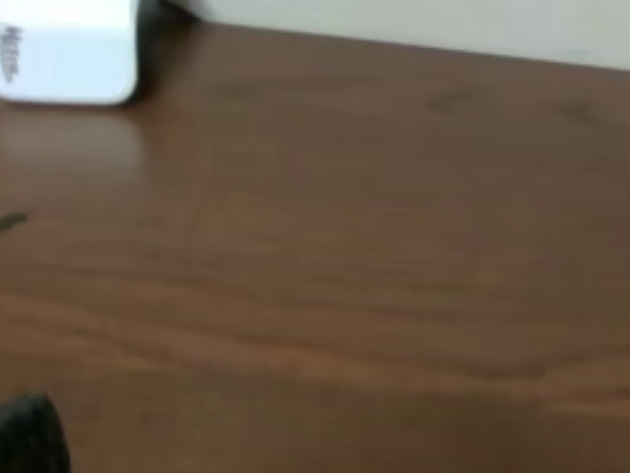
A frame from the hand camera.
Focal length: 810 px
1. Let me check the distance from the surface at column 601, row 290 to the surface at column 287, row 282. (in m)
approximately 0.148 m
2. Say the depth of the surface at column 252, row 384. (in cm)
approximately 32.8 cm
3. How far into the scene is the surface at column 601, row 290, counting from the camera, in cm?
approximately 37.5 cm
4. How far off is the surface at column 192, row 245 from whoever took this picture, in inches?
approximately 15.7 in
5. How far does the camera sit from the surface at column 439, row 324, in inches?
approximately 13.9 in
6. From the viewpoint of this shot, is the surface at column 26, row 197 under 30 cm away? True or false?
false
